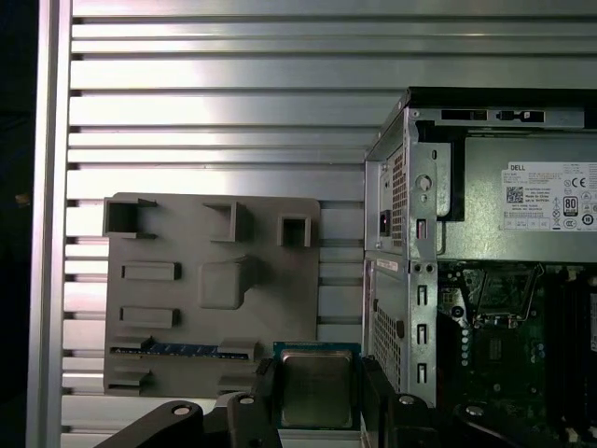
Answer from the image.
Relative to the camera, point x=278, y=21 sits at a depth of 39.5 cm.
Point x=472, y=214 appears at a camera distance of 22.4 cm.
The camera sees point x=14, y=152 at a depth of 127.3 cm.
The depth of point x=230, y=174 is 39.0 cm.
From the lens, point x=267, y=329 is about 37.7 cm away.
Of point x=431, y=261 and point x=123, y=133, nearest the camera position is point x=431, y=261.
